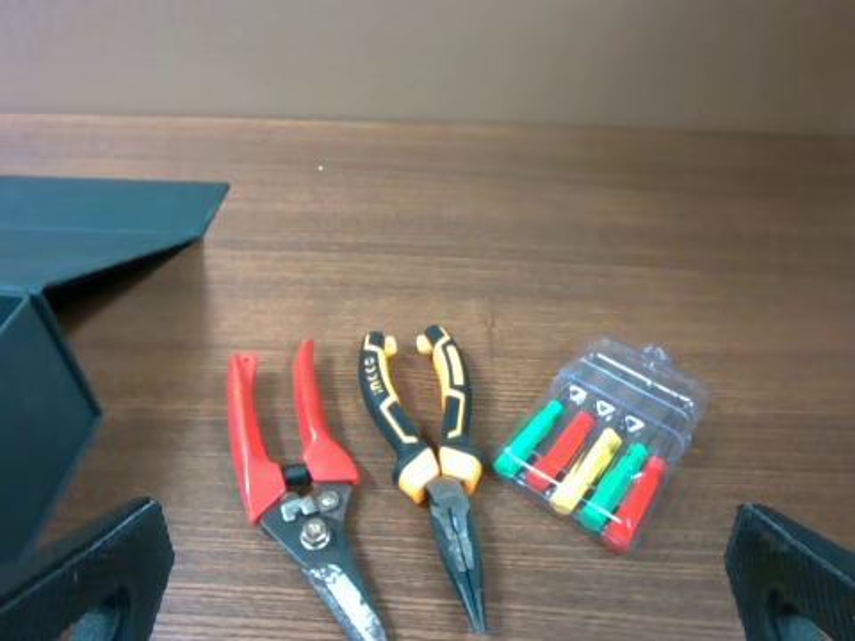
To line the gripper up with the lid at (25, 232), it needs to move 30.4 cm left.
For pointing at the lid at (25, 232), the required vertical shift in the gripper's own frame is down.
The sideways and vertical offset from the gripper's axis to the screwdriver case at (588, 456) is 6.5 cm right and 10.4 cm down.
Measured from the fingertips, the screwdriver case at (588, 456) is 19.7 cm away.
